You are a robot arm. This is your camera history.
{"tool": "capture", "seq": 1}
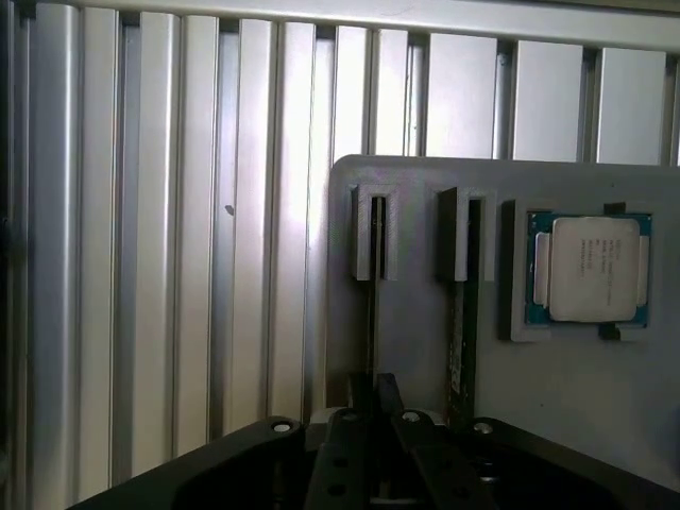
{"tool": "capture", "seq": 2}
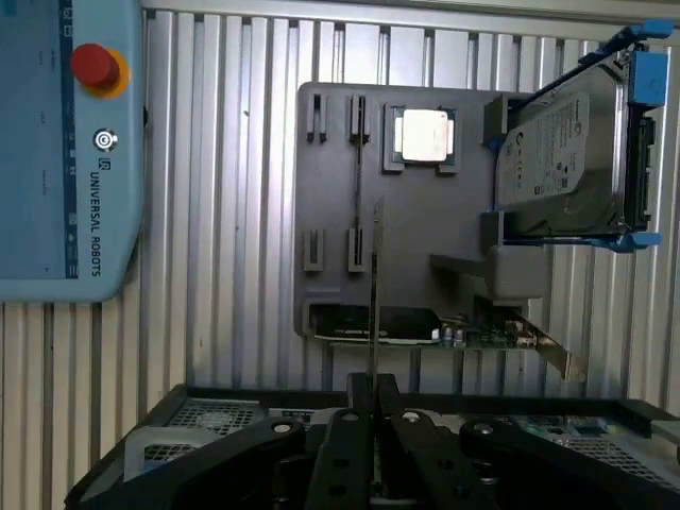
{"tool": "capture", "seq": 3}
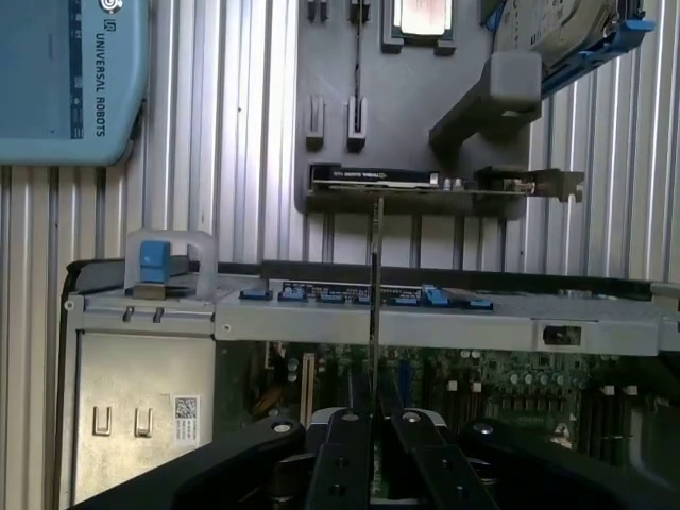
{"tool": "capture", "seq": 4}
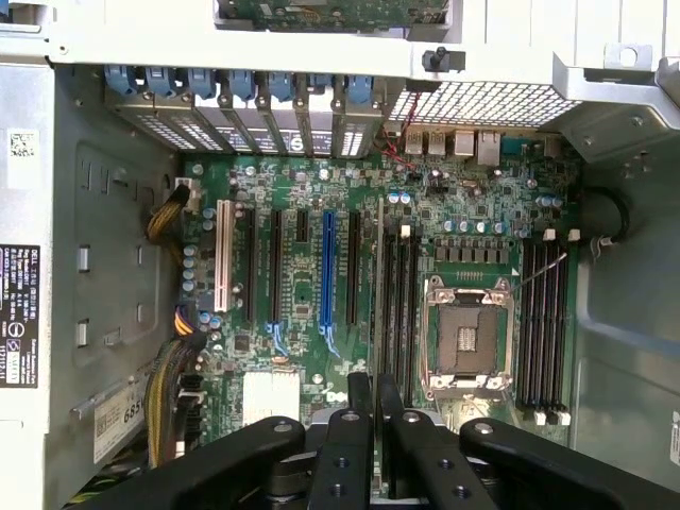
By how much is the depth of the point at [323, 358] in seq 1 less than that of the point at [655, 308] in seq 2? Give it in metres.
0.206 metres

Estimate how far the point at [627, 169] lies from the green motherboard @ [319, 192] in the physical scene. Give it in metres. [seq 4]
approximately 0.222 metres

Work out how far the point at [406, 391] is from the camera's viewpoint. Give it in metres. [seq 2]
approximately 0.376 metres

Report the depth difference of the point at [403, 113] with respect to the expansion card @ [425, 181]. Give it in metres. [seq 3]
approximately 0.070 metres

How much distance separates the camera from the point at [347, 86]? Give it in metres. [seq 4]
approximately 0.218 metres

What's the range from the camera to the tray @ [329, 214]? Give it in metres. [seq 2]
approximately 0.358 metres

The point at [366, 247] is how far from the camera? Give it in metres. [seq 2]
approximately 0.347 metres

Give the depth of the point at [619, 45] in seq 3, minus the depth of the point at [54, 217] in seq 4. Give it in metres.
0.037 metres

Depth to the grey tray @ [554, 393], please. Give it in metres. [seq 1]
approximately 0.183 metres

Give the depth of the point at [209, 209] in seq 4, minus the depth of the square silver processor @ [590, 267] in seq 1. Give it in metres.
0.159 metres

